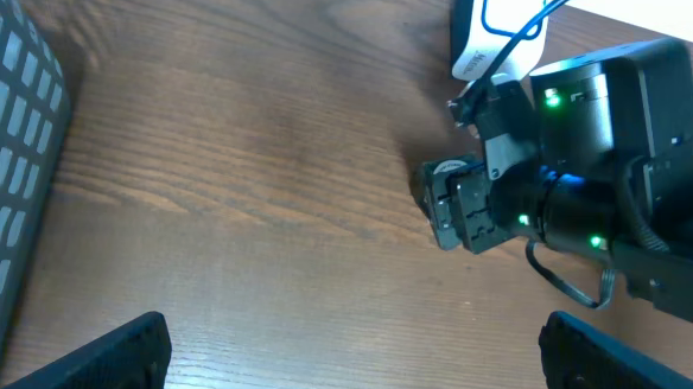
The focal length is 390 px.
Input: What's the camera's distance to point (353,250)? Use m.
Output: Approximately 0.389 m
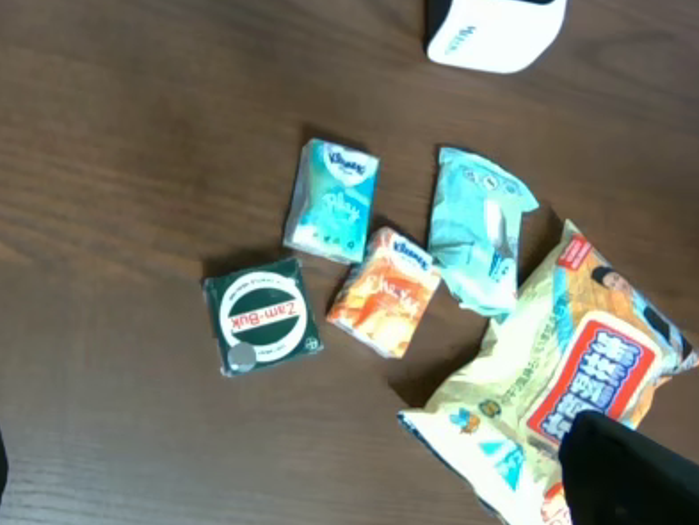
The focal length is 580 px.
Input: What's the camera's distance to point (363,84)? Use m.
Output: Approximately 0.438 m
